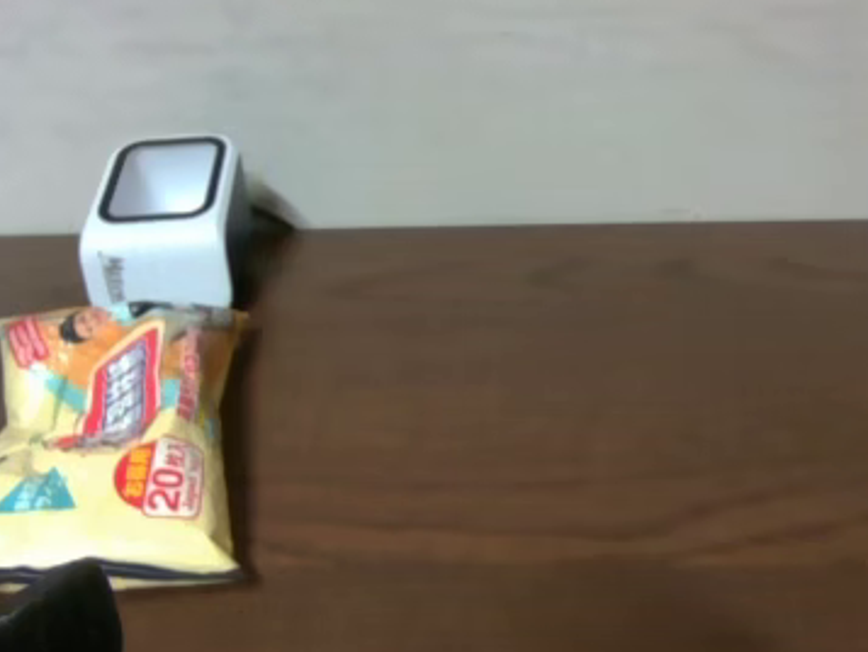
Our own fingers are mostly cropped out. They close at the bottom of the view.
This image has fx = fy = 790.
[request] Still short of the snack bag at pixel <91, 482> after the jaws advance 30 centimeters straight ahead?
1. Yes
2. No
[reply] 2
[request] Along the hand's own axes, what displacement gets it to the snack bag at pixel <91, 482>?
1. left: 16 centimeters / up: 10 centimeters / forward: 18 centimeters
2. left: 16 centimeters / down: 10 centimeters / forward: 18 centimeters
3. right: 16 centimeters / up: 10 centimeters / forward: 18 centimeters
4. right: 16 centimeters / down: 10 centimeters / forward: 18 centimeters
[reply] 2
